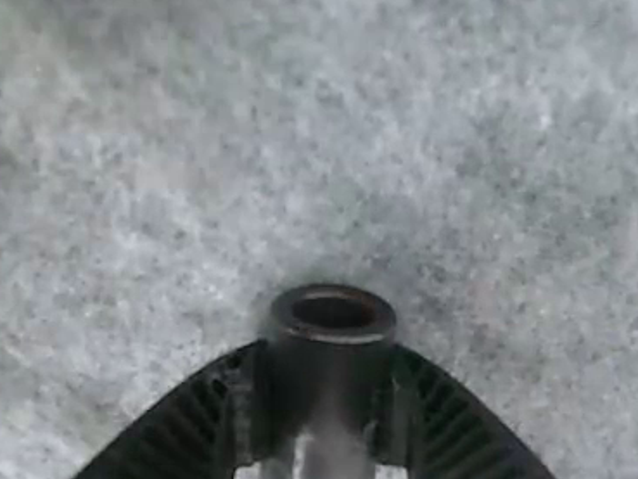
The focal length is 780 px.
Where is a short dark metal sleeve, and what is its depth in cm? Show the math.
Location: (332, 334)
Opposite edges: (268, 409), (375, 417)
Apparent size = √((375 - 268)² + (417 - 409)²) = 107 px
Actual size ≈ 1.6 cm
Depth = focal length · actual size / apparent size = 780 · 1.6 / 107 = 11.7 cm
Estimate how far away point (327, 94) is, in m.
0.11
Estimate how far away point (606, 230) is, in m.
0.12
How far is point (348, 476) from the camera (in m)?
0.12
